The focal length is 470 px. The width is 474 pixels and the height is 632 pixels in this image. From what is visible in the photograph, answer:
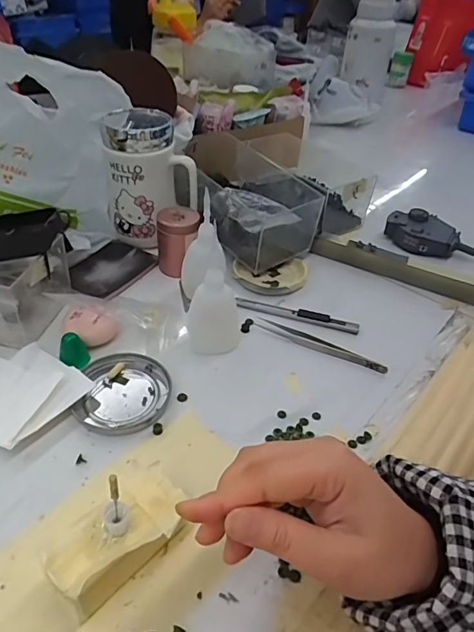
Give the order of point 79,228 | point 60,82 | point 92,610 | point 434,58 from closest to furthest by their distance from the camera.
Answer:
1. point 92,610
2. point 60,82
3. point 79,228
4. point 434,58

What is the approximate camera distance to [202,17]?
142.7 cm

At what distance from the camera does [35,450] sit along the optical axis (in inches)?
13.49

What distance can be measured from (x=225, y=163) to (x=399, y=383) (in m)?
0.38

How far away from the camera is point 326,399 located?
393 mm

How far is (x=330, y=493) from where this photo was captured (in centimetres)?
23.3

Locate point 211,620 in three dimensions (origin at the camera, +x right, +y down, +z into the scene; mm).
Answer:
(-14, 171, 263)

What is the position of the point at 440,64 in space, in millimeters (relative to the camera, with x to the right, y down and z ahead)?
(559, -693, 1285)

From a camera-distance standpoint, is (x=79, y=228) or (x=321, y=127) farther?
(x=321, y=127)

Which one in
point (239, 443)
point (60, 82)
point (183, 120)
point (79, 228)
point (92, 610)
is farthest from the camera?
point (183, 120)

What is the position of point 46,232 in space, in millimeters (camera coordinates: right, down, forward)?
(-168, -74, 412)

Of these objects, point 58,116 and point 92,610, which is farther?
point 58,116

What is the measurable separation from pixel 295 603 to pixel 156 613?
3.16 inches

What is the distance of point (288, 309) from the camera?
1.555ft

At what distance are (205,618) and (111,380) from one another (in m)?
0.20

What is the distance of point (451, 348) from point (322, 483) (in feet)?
0.90

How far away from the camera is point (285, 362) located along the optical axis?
422 millimetres

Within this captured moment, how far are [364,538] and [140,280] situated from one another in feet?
1.14

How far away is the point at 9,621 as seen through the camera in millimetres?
257

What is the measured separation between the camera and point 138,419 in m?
0.36

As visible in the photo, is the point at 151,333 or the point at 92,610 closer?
the point at 92,610

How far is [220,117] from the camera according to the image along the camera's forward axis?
645 millimetres

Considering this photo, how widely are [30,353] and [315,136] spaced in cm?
74.6
